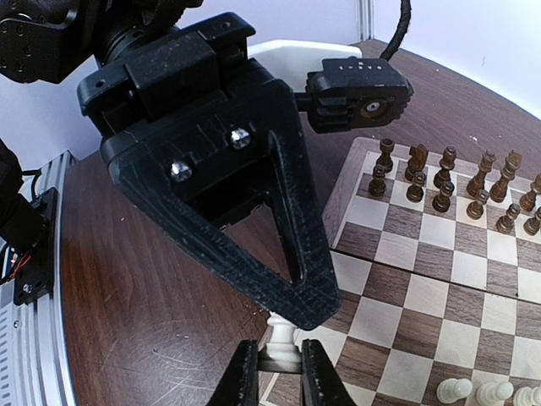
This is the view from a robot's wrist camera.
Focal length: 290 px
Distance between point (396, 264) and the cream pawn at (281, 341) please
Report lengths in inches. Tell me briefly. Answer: approx 5.5 inches
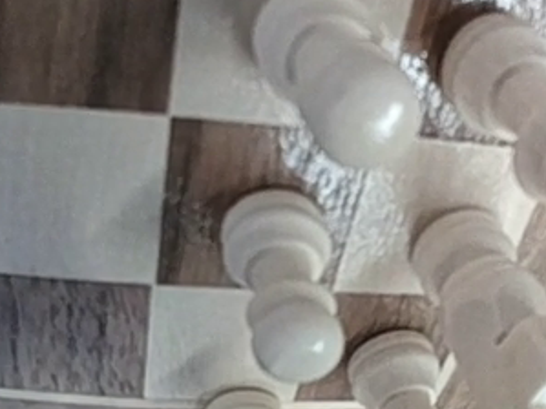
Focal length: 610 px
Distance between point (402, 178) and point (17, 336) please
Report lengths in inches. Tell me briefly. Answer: approx 2.8 inches
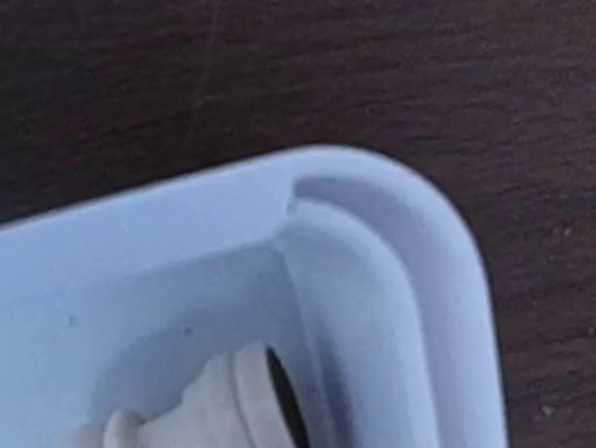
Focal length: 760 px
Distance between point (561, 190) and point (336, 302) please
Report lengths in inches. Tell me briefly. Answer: approx 1.6 inches
